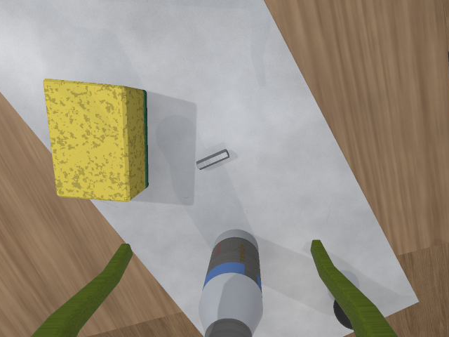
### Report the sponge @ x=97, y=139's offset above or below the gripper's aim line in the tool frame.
41 mm up.

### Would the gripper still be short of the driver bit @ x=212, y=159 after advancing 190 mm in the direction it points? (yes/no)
No.

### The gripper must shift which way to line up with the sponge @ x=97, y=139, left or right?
Left.

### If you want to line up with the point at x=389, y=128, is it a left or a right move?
Right.

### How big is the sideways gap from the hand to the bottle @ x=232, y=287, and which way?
4 mm right.

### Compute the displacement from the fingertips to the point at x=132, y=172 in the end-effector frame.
75 mm left, 13 mm up, 68 mm forward.

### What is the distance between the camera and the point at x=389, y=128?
209 mm.

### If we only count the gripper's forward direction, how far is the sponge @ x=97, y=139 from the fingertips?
69 mm.

